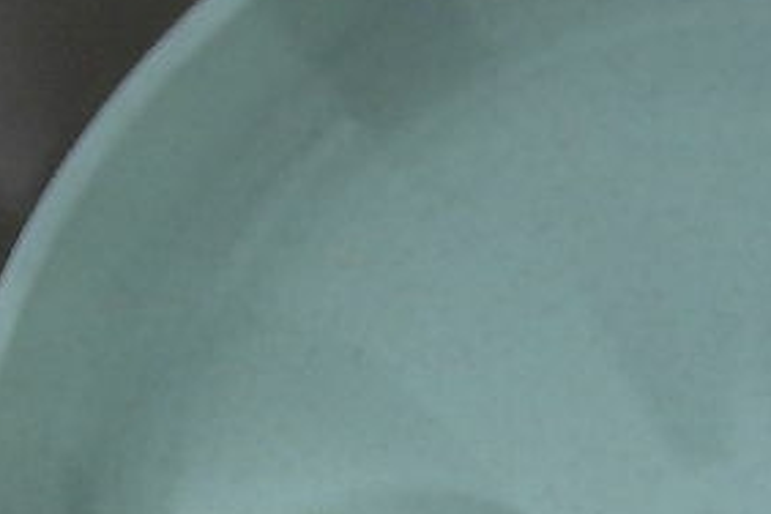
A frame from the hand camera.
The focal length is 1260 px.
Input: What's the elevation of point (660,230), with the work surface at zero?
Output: 0.0 centimetres
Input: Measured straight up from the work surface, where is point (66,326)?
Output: 1.9 centimetres
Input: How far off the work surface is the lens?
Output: 15.7 centimetres
